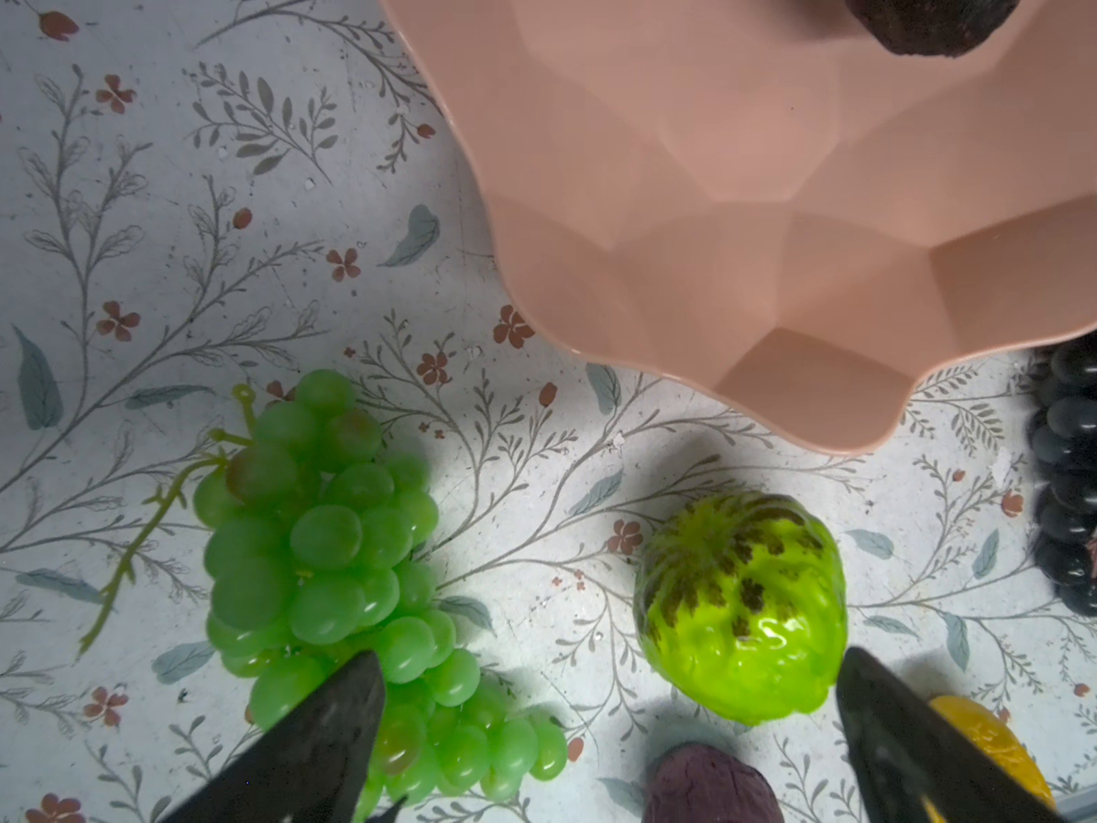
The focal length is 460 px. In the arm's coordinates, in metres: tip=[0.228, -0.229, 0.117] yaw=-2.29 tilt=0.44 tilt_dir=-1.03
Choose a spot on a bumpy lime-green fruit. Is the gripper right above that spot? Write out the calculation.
Bumpy lime-green fruit: at (741, 575)
Going straight down, the gripper lands at: (571, 522)
Gap right in the picture ~ 0.049 m
Gap up in the picture ~ 0.000 m
Picture right, in the arm's axes = (cos(yaw), sin(yaw)) = (cos(-2.29), sin(-2.29)) = (-0.659, -0.752)
Picture up, in the arm's axes = (-sin(yaw), cos(yaw)) = (0.752, -0.659)
Move = gap right * picture right + gap up * picture up = 0.049 * (-0.659, -0.752) + 0.000 * (0.752, -0.659) = (-0.032, -0.037) m
New position = tip + move = (0.228, -0.229) + (-0.032, -0.037) = (0.196, -0.266) m
Length of the move = sqrt((-0.032)**2 + (-0.037)**2) = 0.049 m
Lined up (within 0.02 m)? 0.049 >= 0.02, so no
